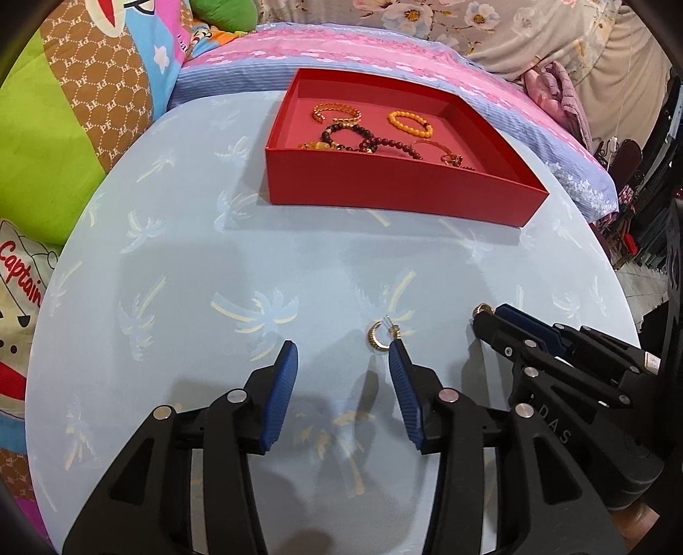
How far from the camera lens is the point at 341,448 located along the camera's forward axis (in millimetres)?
110

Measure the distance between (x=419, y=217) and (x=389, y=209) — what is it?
0.025 m

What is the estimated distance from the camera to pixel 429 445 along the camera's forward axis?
0.061 m

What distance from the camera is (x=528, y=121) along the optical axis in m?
0.412

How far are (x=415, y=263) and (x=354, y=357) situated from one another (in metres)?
0.079

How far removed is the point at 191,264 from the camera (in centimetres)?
15.2

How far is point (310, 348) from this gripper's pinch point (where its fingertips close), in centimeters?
1.8

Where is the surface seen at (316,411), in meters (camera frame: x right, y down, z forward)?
(-0.013, 0.067, 0.119)

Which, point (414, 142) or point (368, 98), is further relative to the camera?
point (368, 98)

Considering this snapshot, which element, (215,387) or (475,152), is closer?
(215,387)

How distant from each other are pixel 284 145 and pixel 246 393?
220mm

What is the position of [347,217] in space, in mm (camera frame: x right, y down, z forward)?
(4, -44, 189)

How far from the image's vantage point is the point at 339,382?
129 mm

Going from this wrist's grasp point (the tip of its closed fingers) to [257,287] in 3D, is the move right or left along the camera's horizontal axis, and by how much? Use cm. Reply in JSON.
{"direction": "left", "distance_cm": 5.0}

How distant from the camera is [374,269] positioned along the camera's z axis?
168mm

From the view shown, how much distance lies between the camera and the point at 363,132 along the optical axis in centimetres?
25.8

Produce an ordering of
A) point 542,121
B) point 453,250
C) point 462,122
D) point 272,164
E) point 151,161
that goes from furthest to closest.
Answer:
point 542,121, point 462,122, point 151,161, point 453,250, point 272,164

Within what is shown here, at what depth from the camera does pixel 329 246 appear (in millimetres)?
173

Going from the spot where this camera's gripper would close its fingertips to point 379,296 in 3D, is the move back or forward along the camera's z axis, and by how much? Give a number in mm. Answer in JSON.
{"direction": "forward", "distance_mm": 28}

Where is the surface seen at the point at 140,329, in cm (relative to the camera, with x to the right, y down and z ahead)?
(-12.3, 3.2, 12.4)

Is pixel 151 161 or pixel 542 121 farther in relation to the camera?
pixel 542 121

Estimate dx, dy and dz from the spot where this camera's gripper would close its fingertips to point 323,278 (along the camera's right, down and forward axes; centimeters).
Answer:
(-1.1, -3.4, 3.0)

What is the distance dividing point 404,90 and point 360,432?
402 mm

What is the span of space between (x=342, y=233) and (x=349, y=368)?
0.092 meters

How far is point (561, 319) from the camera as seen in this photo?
0.168 m

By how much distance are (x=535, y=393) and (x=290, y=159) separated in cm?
18.1

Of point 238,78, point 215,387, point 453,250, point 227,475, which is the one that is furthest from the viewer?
point 238,78
